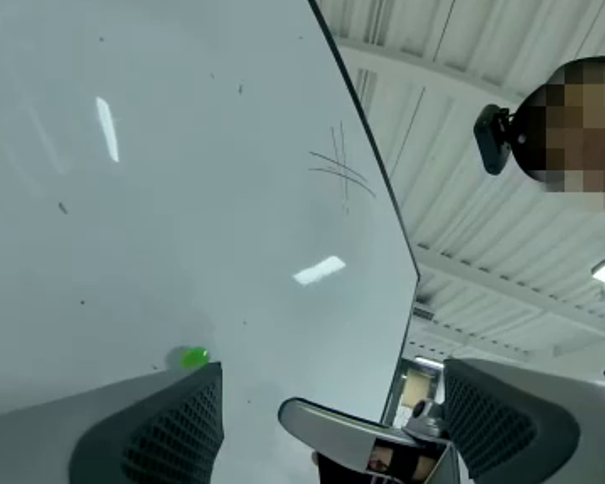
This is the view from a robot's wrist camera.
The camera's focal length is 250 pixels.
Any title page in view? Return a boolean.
false

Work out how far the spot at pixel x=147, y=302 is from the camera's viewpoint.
19.7cm

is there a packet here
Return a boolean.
false

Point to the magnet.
x=192, y=358

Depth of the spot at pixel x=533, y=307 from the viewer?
188.0cm

